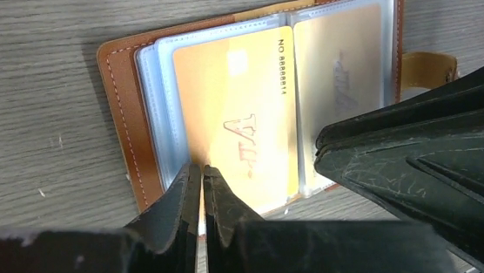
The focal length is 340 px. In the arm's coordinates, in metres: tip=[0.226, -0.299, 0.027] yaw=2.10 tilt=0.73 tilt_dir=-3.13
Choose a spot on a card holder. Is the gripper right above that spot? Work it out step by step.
Card holder: pixel (115, 54)
Going straight down, the gripper lands at: (190, 165)
Gap right in the picture ≈ -0.032 m
Gap up in the picture ≈ 0.051 m
Picture right, in the arm's axes = (cos(yaw), sin(yaw)) = (cos(2.10), sin(2.10)) = (-0.505, 0.863)
Picture up, in the arm's axes = (-sin(yaw), cos(yaw)) = (-0.863, -0.505)
Move = gap right × picture right + gap up × picture up = -0.032 × (-0.505, 0.863) + 0.051 × (-0.863, -0.505) = (-0.028, -0.053) m
Target = tip + move = (0.226, -0.299) + (-0.028, -0.053) = (0.198, -0.352) m
Length of the move = √((-0.028)² + (-0.053)²) = 0.060 m
Lined up (within 0.02 m)? 0.060 ≥ 0.02, so no
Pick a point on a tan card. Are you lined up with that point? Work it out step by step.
Tan card: pixel (235, 80)
Going straight down, the gripper lands at: (190, 165)
Gap right in the picture ≈ 0.016 m
Gap up in the picture ≈ 0.041 m
Picture right, in the arm's axes = (cos(yaw), sin(yaw)) = (cos(2.10), sin(2.10)) = (-0.505, 0.863)
Picture up, in the arm's axes = (-sin(yaw), cos(yaw)) = (-0.863, -0.505)
Move = gap right × picture right + gap up × picture up = 0.016 × (-0.505, 0.863) + 0.041 × (-0.863, -0.505) = (-0.043, -0.007) m
Target = tip + move = (0.226, -0.299) + (-0.043, -0.007) = (0.183, -0.306) m
Length of the move = √((-0.043)² + (-0.007)²) = 0.044 m
Lined up (within 0.02 m)? 0.044 ≥ 0.02, so no
